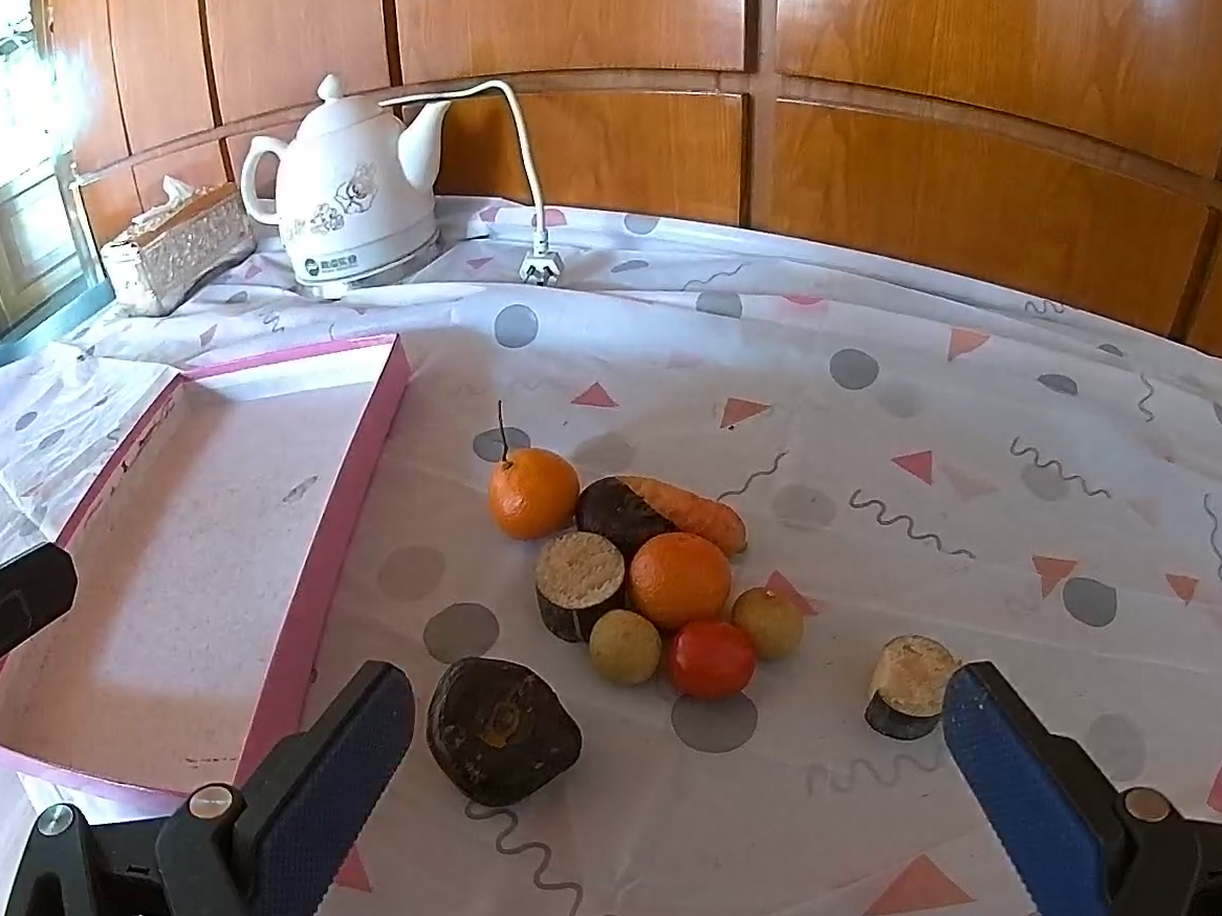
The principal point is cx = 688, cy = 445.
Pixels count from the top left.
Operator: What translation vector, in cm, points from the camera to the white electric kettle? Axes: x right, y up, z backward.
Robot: (-26.8, 24.6, -45.1)
